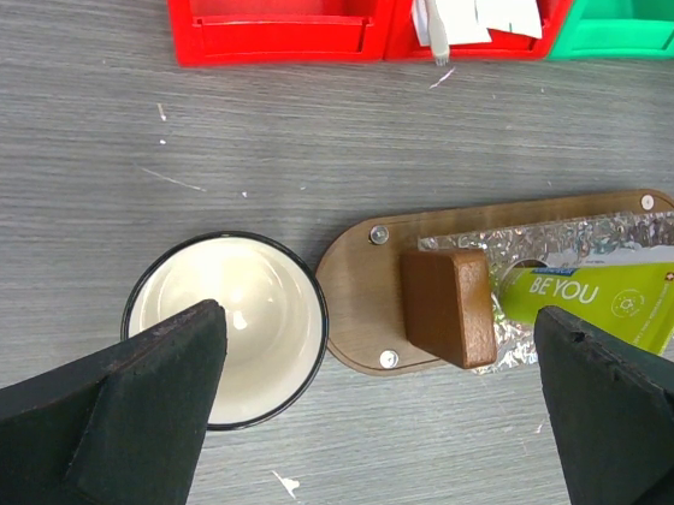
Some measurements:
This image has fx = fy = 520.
Tell me the distance between the point at x=467, y=214 and the wooden block at x=449, y=307.
Approximately 9.6 cm.
Tell me the distance between the point at x=433, y=31 and the point at x=612, y=225.
Approximately 15.1 cm.
Tell me the distance between the point at x=120, y=200 and the point at x=417, y=419.
Approximately 23.9 cm.
Tell me the distance between the point at x=609, y=142 and the point at x=16, y=90.
Approximately 40.6 cm.
Farther one, the point at x=433, y=31 or the point at x=467, y=214?
The point at x=467, y=214, I'd say.
whether the point at x=417, y=419 is farther from the viewer than the wooden block at x=449, y=307
Yes or no?
Yes.
